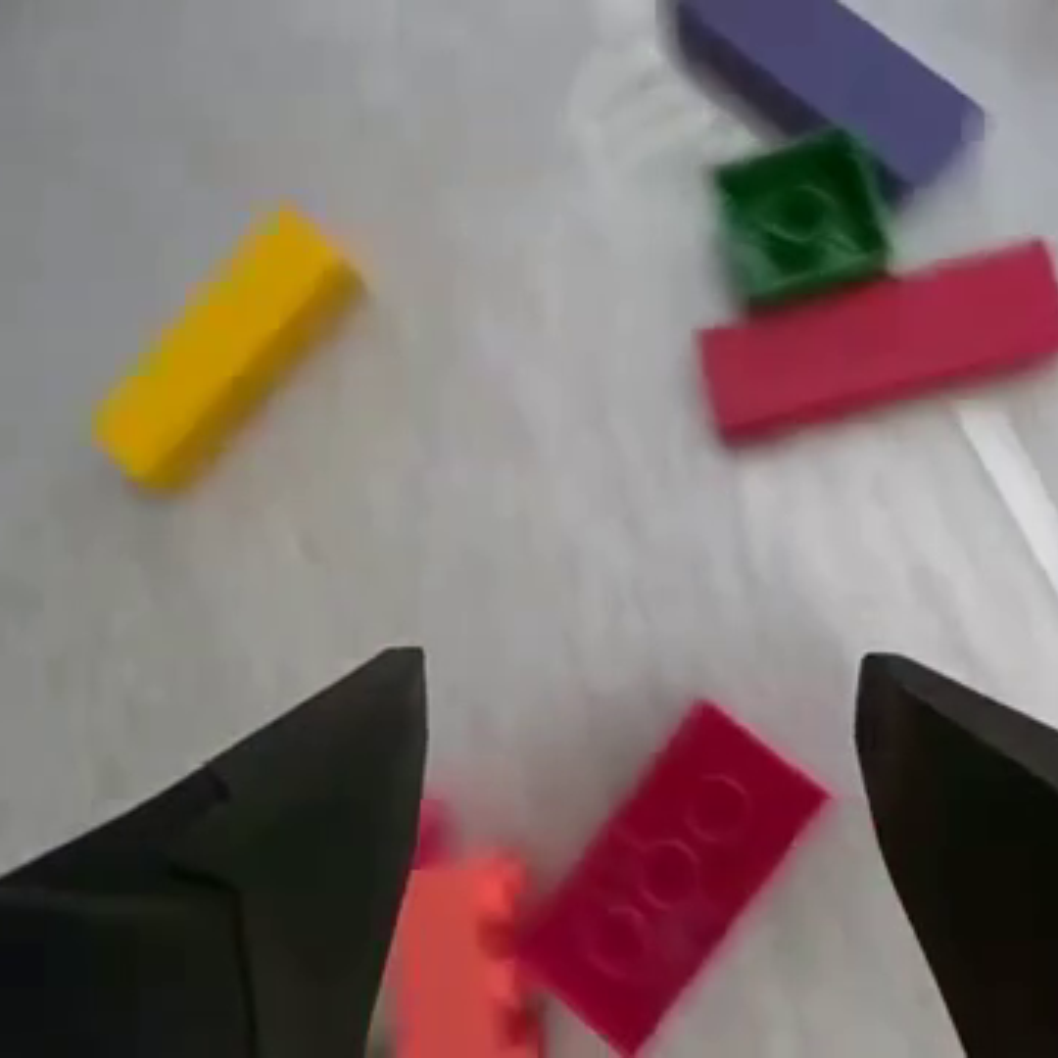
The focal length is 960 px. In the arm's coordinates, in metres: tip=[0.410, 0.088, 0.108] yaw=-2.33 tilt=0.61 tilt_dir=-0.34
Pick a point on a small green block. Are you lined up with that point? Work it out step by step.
Small green block: at (800, 201)
Going straight down, the gripper lands at: (730, 703)
Offset right in the picture ≈ 0.018 m
Offset up in the picture ≈ 0.108 m
Picture right, in the arm's axes = (cos(yaw), sin(yaw)) = (cos(-2.33), sin(-2.33)) = (-0.688, -0.725)
Picture up, in the arm's axes = (-sin(yaw), cos(yaw)) = (0.725, -0.688)
Move = offset right × picture right + offset up × picture up = 0.018 × (-0.688, -0.725) + 0.108 × (0.725, -0.688) = (0.066, -0.087) m
Target = tip + move = (0.410, 0.088) + (0.066, -0.087) = (0.476, 0.001) m
Length of the move = √(0.066² + (-0.087)²) = 0.109 m
Lined up (within 0.02 m)? 0.109 ≥ 0.02, so no
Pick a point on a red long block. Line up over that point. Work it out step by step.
Red long block: at (962, 321)
Going straight down, the gripper lands at: (730, 703)
Offset right in the picture ≈ 0.049 m
Offset up in the picture ≈ 0.078 m
Picture right, in the arm's axes = (cos(yaw), sin(yaw)) = (cos(-2.33), sin(-2.33)) = (-0.688, -0.725)
Picture up, in the arm's axes = (-sin(yaw), cos(yaw)) = (0.725, -0.688)
Move = offset right × picture right + offset up × picture up = 0.049 × (-0.688, -0.725) + 0.078 × (0.725, -0.688) = (0.023, -0.089) m
Target = tip + move = (0.410, 0.088) + (0.023, -0.089) = (0.433, -0.001) m
Length of the move = √(0.023² + (-0.089)²) = 0.092 m
Lined up before the move (within 0.02 m)? 0.092 ≥ 0.02, so no
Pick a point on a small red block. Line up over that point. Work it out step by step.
Small red block: at (700, 833)
Going straight down, the gripper lands at: (730, 703)
Offset right in the picture ≈ -0.006 m
Offset up in the picture ≈ -0.025 m
Picture right, in the arm's axes = (cos(yaw), sin(yaw)) = (cos(-2.33), sin(-2.33)) = (-0.688, -0.725)
Picture up, in the arm's axes = (-sin(yaw), cos(yaw)) = (0.725, -0.688)
Move = offset right × picture right + offset up × picture up = -0.006 × (-0.688, -0.725) + (-0.025) × (0.725, -0.688) = (-0.014, 0.022) m
Target = tip + move = (0.410, 0.088) + (-0.014, 0.022) = (0.396, 0.110) m
Length of the move = √((-0.014)² + 0.022²) = 0.026 m
Lined up before the move (within 0.02 m)? 0.026 ≥ 0.02, so no
